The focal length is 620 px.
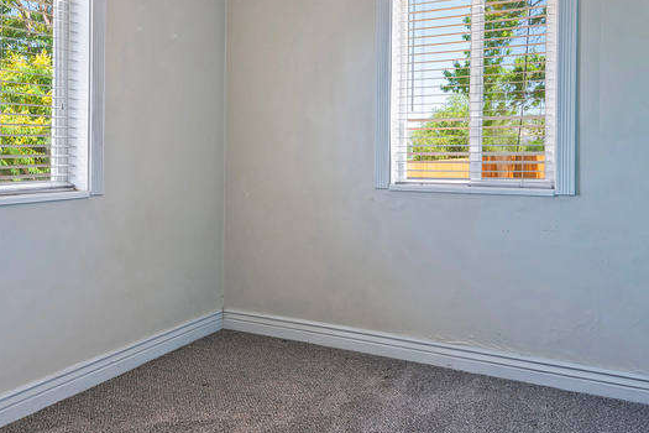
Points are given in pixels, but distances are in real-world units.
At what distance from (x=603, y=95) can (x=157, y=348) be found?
2625mm

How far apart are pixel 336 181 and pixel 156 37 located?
4.24 ft

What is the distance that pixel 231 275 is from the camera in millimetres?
4015

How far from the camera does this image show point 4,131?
2631mm

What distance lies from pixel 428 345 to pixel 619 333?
3.07 ft

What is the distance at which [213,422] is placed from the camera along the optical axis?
8.83ft

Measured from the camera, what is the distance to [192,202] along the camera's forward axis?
370 cm

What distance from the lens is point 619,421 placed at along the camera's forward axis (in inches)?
110

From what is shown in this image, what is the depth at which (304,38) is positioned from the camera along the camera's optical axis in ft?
11.9

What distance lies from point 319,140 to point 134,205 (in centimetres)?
112

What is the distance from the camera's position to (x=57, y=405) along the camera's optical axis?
2852 mm

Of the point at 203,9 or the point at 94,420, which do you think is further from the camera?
the point at 203,9

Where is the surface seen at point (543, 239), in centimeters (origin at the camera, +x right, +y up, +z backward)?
(106, -10, -310)

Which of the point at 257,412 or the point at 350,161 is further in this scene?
the point at 350,161

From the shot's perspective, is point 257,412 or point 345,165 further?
point 345,165

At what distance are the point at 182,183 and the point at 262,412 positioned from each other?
56.3 inches

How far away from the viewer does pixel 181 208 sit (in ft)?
11.9

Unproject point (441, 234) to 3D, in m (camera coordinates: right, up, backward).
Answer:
(0.62, -0.08, -3.35)

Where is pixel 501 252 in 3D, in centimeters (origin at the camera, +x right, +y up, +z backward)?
(89, -17, -320)

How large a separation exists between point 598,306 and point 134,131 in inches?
96.7

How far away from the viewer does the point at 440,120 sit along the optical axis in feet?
11.0
